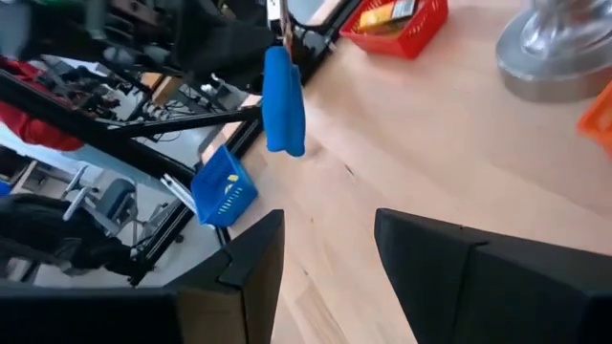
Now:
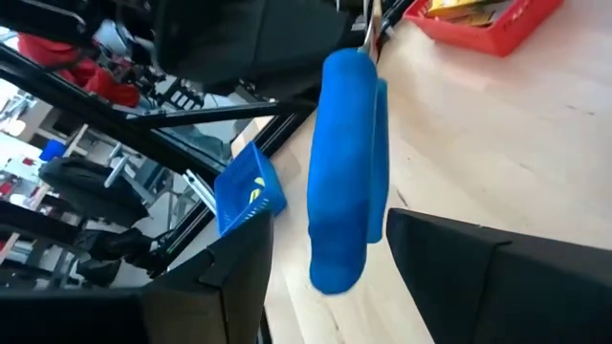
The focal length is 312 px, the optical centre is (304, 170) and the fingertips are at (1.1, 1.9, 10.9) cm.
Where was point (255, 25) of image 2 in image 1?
[228, 37]
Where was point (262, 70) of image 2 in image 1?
[232, 60]
